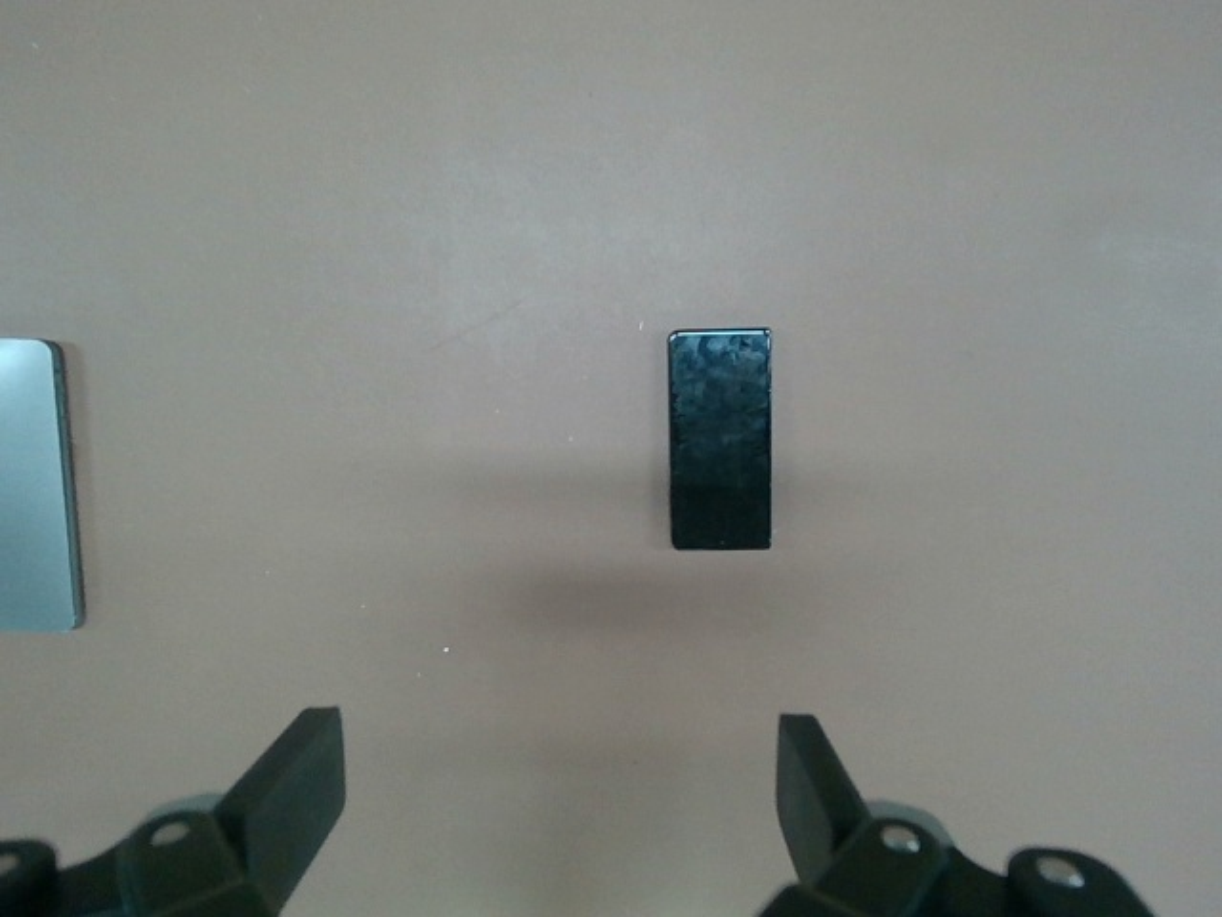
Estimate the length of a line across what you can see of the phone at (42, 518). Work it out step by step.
Actual size ≈ 21.0 cm
Opposite edges: (42, 341), (42, 629)
Apparent size = 629 - 341 = 288 px
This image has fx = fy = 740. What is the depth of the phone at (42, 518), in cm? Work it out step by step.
Depth = focal length * actual size / apparent size = 740 * 21.0 / 288 = 54.0 cm
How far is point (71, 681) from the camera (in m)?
0.548
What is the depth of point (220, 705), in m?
0.550
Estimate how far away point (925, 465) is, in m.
0.528
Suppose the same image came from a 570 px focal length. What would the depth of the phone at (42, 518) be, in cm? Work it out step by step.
Depth = focal length * actual size / apparent size = 570 * 21.0 / 288 = 41.6 cm
